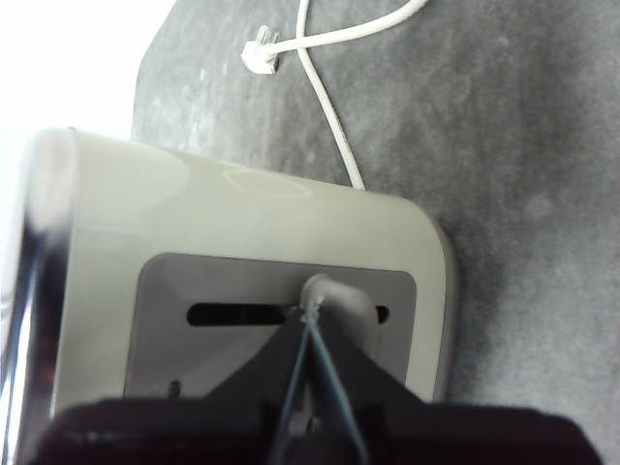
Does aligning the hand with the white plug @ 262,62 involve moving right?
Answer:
No
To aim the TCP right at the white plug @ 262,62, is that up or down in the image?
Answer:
Head up to aim at the white plug @ 262,62.
